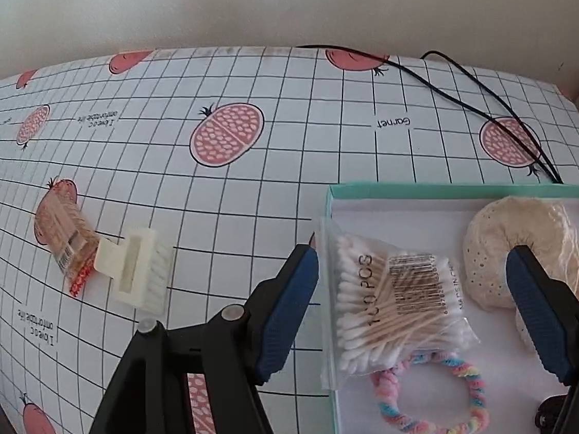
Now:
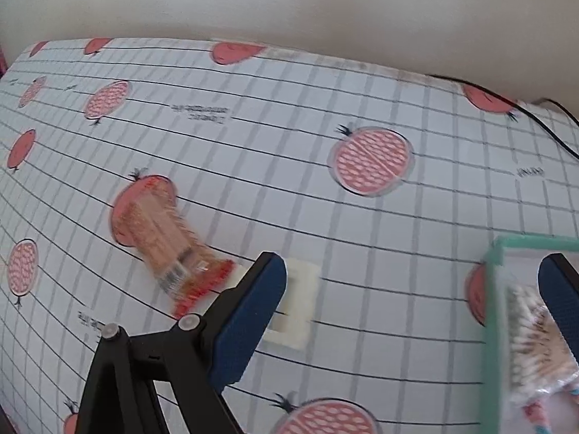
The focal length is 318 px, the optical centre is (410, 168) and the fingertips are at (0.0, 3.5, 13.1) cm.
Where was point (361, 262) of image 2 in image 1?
[209, 229]
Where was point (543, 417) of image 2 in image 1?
[389, 392]
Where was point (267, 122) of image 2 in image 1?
[145, 117]
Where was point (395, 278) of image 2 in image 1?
[237, 241]
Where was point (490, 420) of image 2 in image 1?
[330, 392]
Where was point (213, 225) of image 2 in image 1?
[100, 213]
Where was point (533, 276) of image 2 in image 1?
[380, 231]
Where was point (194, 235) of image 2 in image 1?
[83, 222]
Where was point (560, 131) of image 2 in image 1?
[437, 78]
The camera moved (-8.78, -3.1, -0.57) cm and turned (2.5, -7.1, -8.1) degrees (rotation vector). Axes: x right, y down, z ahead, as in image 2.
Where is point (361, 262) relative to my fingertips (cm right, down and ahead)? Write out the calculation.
In image 1: (209, 229)
Lens distortion: too large to triangulate
Estimated depth ~ 20.3 cm
Right of the camera ~ -3.3 cm
Down from the camera ~ 6.2 cm
From the fingertips = (right, down, depth) - fingertips = (-3.3, 6.2, 20.3) - (0.0, 3.5, 13.1) = (-3.3, 2.7, 7.2) cm
Is that point where the fingertips would close? no
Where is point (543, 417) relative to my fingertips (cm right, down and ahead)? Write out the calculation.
In image 1: (389, 392)
Lens distortion: too large to triangulate
Estimated depth ~ 14.2 cm
Right of the camera ~ 8.5 cm
Down from the camera ~ 15.9 cm
From the fingertips = (right, down, depth) - fingertips = (8.5, 15.9, 14.2) - (0.0, 3.5, 13.1) = (8.5, 12.4, 1.1) cm
Is that point where the fingertips would close? no
